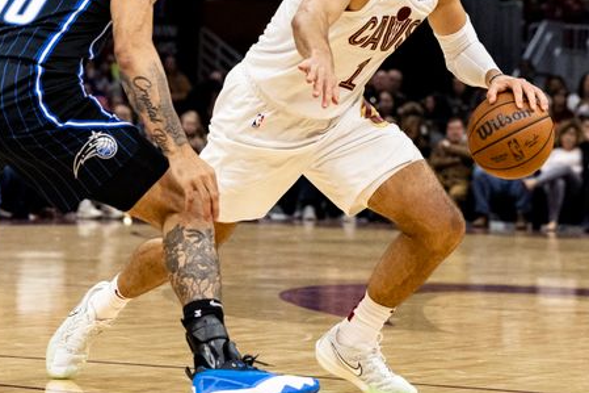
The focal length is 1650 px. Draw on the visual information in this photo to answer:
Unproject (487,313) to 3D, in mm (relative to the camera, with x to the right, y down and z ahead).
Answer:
(974, 590, 8388)

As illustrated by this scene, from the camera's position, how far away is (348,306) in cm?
867

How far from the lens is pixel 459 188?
17.6 metres

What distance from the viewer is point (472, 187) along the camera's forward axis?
17600mm

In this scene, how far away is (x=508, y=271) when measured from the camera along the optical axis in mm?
11415

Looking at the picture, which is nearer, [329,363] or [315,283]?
[329,363]

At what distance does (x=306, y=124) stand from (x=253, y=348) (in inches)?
50.1

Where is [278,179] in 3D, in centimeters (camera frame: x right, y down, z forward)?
(-6, -6, 584)

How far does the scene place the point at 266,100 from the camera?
5802 millimetres

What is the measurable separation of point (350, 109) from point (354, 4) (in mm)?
445

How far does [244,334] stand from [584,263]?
582 centimetres

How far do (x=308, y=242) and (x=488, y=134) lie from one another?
324 inches

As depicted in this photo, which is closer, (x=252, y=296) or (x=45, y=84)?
(x=45, y=84)

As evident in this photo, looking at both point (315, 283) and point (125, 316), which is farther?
point (315, 283)

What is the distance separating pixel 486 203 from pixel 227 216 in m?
11.9

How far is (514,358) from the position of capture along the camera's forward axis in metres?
6.59

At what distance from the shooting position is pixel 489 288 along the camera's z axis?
9.93 meters

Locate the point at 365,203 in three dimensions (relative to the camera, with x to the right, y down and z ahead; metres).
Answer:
(0.25, 0.02, 5.74)

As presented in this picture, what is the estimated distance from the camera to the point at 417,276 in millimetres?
5716

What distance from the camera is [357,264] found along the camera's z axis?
38.9 feet

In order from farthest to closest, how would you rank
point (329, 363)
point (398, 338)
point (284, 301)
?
point (284, 301) > point (398, 338) > point (329, 363)

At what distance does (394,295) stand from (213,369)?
1.46 m

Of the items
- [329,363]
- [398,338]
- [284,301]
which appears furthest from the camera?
[284,301]
